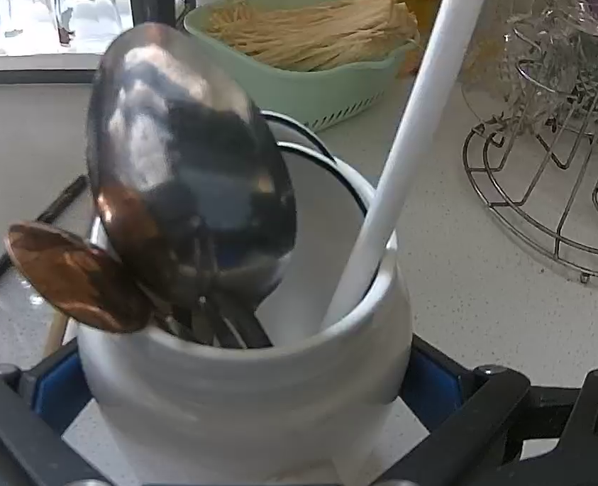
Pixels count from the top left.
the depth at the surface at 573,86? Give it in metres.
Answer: I'd say 0.294 meters.
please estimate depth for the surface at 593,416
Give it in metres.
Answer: 0.069 meters or so.
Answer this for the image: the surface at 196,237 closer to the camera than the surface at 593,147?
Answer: Yes
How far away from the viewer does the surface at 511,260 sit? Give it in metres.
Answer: Looks like 0.282 meters.
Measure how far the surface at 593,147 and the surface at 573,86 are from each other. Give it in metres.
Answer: About 0.086 meters.
